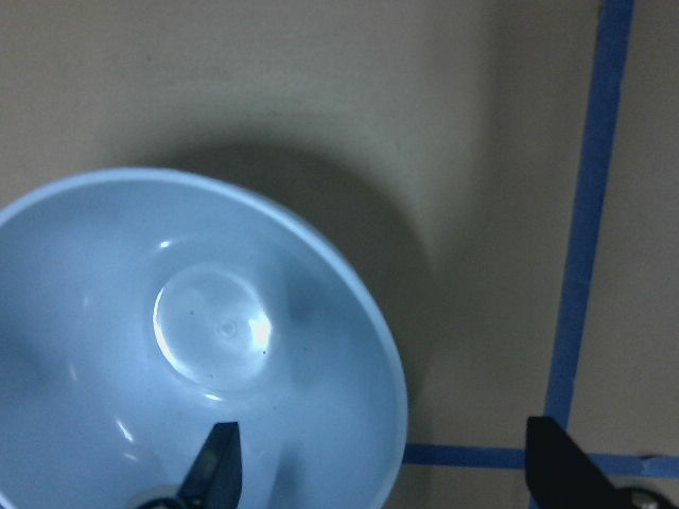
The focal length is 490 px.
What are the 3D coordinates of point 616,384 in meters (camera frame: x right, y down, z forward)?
(0.107, 0.051, 0.192)

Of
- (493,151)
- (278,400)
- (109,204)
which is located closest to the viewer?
(109,204)

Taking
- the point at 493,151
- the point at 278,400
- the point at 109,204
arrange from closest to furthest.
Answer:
the point at 109,204 < the point at 493,151 < the point at 278,400

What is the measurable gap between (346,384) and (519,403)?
0.076 m

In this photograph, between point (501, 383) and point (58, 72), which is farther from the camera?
point (501, 383)

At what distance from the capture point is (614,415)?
0.196 metres

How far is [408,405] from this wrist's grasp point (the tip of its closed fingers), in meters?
0.042

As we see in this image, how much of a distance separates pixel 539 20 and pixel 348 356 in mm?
127

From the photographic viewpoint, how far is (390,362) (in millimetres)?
141

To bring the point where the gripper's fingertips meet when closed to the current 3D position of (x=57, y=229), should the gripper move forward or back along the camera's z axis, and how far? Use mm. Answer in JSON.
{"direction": "back", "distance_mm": 18}

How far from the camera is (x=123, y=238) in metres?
0.161

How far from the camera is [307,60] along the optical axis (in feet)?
0.539

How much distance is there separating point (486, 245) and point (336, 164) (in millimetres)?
62

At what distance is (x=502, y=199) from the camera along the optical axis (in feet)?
0.569

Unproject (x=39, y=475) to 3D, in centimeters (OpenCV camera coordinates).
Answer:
(-10.1, 7.4, 16.2)

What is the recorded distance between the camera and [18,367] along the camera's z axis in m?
0.160

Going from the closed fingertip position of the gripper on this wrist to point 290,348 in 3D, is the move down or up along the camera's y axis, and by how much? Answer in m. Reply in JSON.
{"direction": "up", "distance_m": 0.022}

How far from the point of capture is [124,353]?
7.32 inches

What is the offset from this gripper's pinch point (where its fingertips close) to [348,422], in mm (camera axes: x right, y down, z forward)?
(-10, -1, 5)

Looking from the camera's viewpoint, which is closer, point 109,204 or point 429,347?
point 109,204

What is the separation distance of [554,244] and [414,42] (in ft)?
0.282

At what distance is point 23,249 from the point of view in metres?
0.141

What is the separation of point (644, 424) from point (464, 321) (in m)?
0.087

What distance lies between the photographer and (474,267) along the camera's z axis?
0.181m

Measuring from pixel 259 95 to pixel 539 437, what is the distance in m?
0.138

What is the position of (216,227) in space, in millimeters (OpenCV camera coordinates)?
(-43, -9, 168)

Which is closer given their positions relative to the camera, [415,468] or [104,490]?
[104,490]
